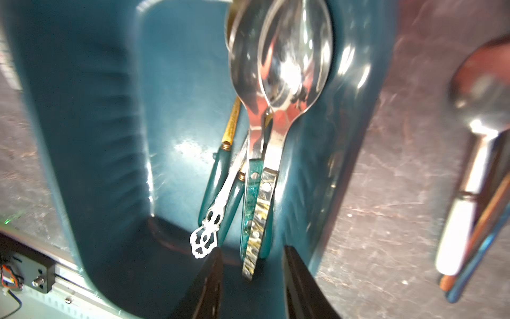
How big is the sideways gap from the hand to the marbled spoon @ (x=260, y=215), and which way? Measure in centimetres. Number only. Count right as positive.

+0.7

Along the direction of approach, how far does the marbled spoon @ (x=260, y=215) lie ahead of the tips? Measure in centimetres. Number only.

4.9

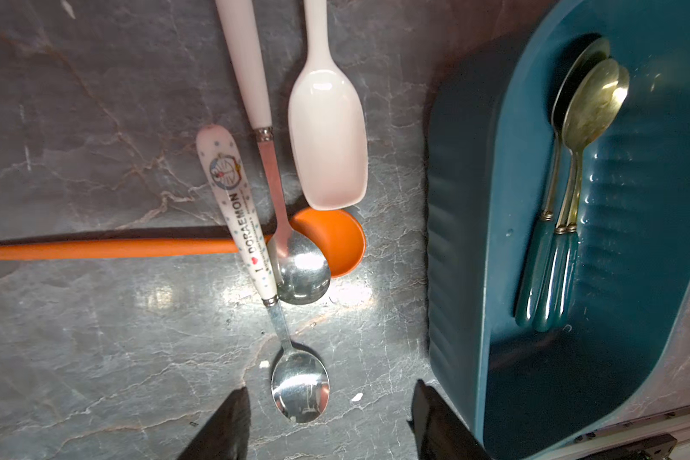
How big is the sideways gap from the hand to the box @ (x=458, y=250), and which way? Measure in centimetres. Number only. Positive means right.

+6.4

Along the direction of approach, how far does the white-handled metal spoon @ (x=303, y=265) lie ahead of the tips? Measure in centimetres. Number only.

6.9

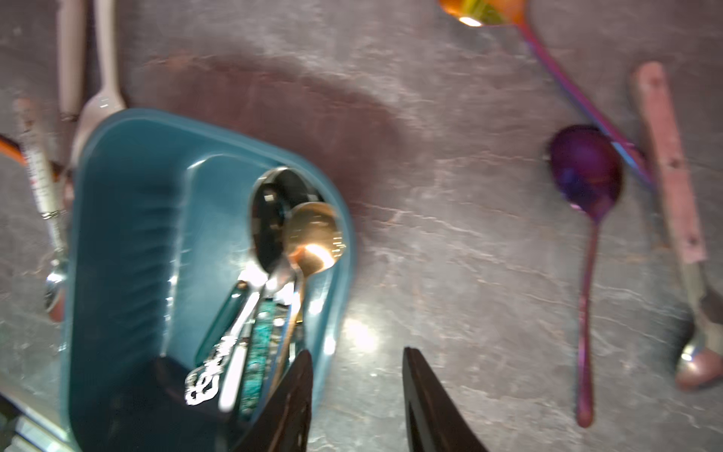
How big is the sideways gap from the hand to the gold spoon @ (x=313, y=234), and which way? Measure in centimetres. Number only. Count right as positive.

-2.8

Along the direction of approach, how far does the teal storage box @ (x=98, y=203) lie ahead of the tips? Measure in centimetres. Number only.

7.9

